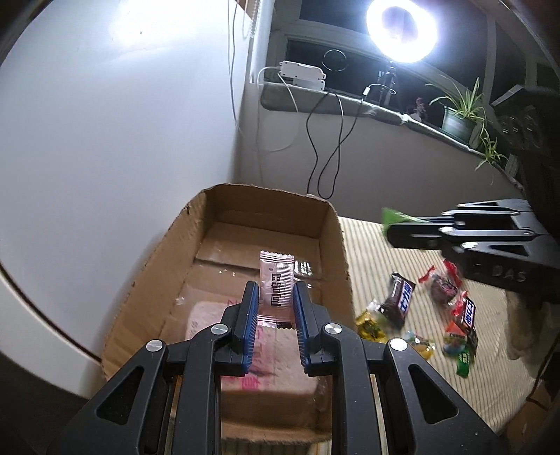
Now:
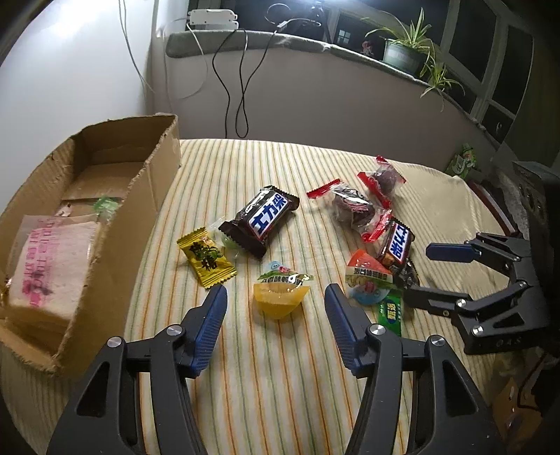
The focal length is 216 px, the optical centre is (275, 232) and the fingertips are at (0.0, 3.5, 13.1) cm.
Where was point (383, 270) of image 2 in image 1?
[462, 333]
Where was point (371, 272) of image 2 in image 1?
[457, 335]
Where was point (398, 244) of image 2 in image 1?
[468, 315]
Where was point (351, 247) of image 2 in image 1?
[442, 318]
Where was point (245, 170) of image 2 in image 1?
[373, 255]
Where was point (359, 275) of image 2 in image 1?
[451, 337]
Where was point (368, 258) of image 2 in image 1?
[455, 326]
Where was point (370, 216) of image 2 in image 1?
[455, 297]
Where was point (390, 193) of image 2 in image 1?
[462, 276]
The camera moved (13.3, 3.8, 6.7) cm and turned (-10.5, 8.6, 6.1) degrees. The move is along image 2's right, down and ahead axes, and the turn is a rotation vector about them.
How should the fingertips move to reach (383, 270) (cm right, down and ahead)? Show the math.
In image 1: (462, 333)
Lens distortion: too large to triangulate
Depth ≈ 15.8 cm
Right of the camera ≈ 8.7 cm
Down from the camera ≈ 3.1 cm
Offset = (right, down, depth) - fingertips = (8.7, 3.1, 15.8) - (0.0, 3.5, 13.1) = (8.7, -0.4, 2.7) cm
Would the fingertips close on that exact spot? no
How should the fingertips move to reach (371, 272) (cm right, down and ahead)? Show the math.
In image 1: (457, 335)
Lens distortion: too large to triangulate
Depth ≈ 15.5 cm
Right of the camera ≈ 7.5 cm
Down from the camera ≈ 3.1 cm
Offset = (right, down, depth) - fingertips = (7.5, 3.1, 15.5) - (0.0, 3.5, 13.1) = (7.5, -0.4, 2.4) cm
Would the fingertips close on that exact spot? no
